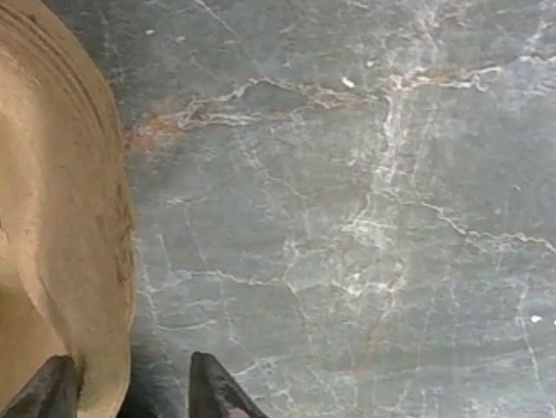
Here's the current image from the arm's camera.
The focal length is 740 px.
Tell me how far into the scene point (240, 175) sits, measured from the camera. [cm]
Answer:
20.7
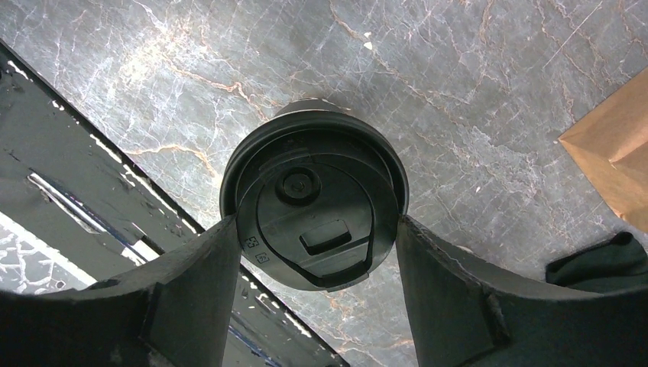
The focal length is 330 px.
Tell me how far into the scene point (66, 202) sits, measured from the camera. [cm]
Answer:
28.2
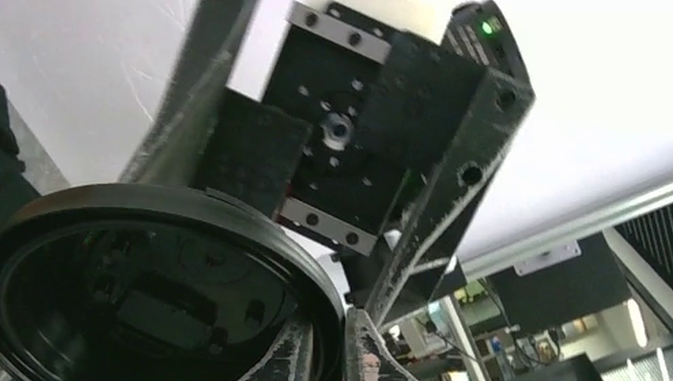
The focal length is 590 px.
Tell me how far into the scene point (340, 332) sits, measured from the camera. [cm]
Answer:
13.0
